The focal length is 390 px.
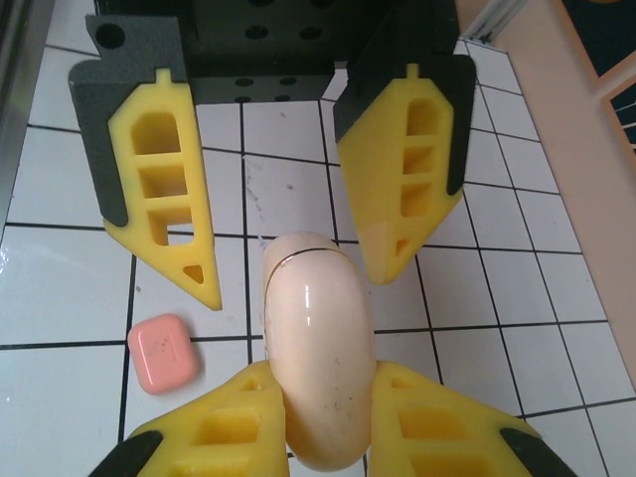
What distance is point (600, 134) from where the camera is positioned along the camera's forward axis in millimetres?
563

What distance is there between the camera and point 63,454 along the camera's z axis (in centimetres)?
27.6

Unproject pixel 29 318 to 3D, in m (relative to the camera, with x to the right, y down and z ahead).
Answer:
(-0.223, 0.059, 0.300)

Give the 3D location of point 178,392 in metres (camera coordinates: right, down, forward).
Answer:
(-0.113, 0.121, 0.317)

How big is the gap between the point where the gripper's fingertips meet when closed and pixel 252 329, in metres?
0.277

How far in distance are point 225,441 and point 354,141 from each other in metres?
0.104

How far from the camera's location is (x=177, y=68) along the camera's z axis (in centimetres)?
9.0

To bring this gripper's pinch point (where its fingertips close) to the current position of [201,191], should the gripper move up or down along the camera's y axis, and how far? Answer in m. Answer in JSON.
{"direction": "up", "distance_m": 0.047}

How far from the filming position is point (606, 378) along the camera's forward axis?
0.496 meters

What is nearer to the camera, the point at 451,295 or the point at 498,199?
the point at 451,295

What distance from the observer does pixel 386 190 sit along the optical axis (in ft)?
0.384

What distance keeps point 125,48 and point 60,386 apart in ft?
0.965

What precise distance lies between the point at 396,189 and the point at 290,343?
59 mm

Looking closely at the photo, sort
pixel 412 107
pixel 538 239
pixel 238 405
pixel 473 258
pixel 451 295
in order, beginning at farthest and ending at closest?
pixel 538 239, pixel 473 258, pixel 451 295, pixel 412 107, pixel 238 405

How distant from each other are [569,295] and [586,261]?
3.15 inches

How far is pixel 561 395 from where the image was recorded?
1.508ft

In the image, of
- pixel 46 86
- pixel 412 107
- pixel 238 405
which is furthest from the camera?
pixel 46 86

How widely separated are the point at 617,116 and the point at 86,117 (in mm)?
672

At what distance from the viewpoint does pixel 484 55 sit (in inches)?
27.35

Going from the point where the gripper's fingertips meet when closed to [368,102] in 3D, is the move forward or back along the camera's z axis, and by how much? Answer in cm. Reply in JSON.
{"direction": "forward", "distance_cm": 3.2}

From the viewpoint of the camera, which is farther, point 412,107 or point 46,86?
point 46,86

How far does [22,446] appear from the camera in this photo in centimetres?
27.0

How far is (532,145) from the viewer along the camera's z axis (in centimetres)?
63.9

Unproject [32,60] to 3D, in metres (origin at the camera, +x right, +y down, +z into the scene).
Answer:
(-0.279, -0.179, 0.381)

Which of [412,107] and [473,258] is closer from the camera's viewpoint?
[412,107]

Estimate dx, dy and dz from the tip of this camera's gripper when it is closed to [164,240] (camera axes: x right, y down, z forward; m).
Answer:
(-0.044, -0.035, 0.013)

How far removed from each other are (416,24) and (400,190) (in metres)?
0.044
